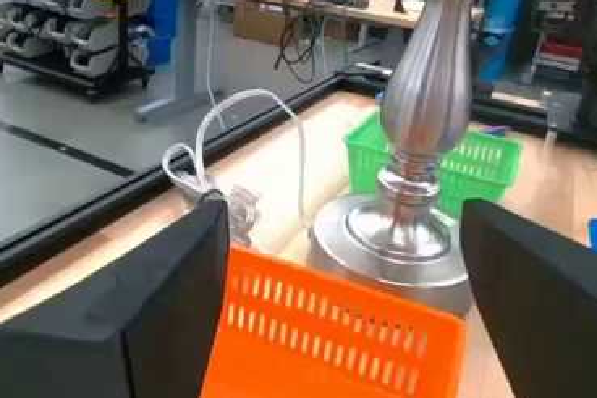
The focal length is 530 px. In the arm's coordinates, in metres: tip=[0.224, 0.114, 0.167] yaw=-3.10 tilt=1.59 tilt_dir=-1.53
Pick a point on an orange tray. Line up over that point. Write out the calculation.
Orange tray: at (330, 327)
Going straight down, the gripper lands: below the image
Error right in the image ~ 0.020 m
Error up in the image ~ 0.146 m
Image right, in the arm's axes = (cos(yaw), sin(yaw)) = (cos(-3.10), sin(-3.10)) = (-0.999, -0.042)
Image up, in the arm's axes = (-sin(yaw), cos(yaw)) = (0.042, -0.999)
Move = error right * image right + error up * image up = 0.020 * (-0.999, -0.042) + 0.146 * (0.042, -0.999) = (-0.014, -0.147) m
New position = tip + move = (0.224, 0.114) + (-0.014, -0.147) = (0.210, -0.033) m
Distance to move = sqrt((-0.014)**2 + (-0.147)**2) = 0.148 m
Lined up before moving (within 0.02 m)? 0.148 >= 0.02, so no
